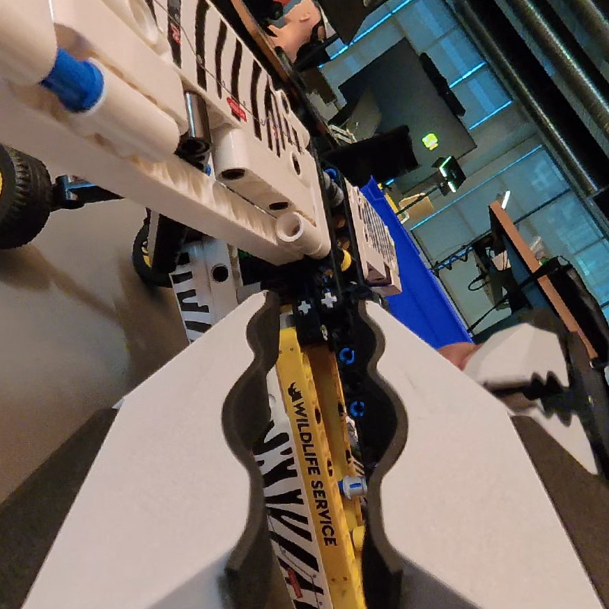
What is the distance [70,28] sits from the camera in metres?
0.07

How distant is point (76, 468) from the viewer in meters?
0.08

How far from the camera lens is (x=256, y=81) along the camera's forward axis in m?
0.13

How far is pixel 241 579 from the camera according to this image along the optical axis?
68mm

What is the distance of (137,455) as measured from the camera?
85mm

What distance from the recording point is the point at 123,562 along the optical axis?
0.07 meters

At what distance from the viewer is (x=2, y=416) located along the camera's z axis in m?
0.14
